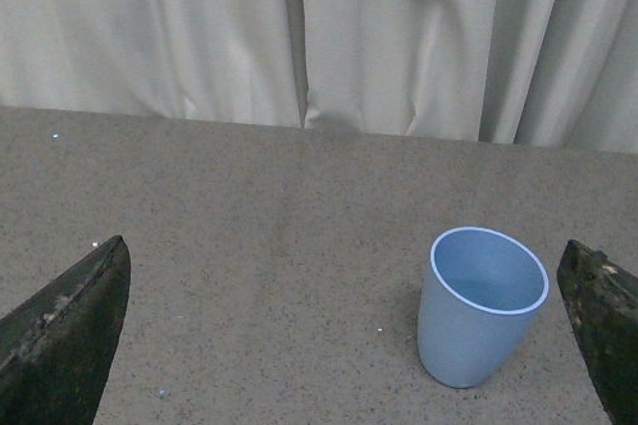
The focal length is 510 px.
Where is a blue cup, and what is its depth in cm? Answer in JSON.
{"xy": [479, 310], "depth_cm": 31.3}
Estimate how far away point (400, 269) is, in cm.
48.0
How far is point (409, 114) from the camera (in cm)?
67.5
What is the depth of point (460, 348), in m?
0.345
